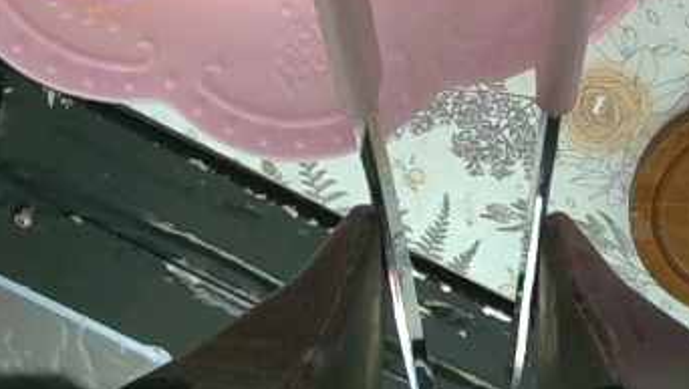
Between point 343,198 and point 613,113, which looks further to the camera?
point 343,198

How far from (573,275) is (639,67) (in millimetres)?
274

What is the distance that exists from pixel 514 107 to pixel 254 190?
13.7cm

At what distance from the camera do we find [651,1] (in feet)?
1.114

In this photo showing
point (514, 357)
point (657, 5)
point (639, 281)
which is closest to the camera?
point (657, 5)

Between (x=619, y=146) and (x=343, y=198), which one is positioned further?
(x=343, y=198)

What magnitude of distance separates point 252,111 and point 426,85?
0.117 ft

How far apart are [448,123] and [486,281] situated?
8.4 centimetres

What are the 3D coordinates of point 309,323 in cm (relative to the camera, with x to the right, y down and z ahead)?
(-0.3, 1.3, 9.5)

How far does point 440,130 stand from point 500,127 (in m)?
0.028

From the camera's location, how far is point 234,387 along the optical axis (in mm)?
77

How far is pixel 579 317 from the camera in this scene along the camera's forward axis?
94 mm

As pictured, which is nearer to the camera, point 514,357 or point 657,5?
point 657,5

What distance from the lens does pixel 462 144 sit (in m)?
0.394

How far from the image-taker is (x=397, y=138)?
0.402 metres

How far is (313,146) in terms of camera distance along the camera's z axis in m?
0.165

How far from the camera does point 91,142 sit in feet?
1.477

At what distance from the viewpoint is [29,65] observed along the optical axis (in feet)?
0.575

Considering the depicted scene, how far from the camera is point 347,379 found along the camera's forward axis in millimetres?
90

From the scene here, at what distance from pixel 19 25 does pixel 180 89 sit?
3.3 cm

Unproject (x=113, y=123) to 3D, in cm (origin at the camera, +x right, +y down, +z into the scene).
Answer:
(-11.0, -3.5, 44.1)

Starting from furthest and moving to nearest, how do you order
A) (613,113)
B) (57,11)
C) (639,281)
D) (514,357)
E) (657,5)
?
(514,357) → (639,281) → (613,113) → (657,5) → (57,11)

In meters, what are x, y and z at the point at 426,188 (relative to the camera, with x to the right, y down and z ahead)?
(0.039, -0.003, 0.410)
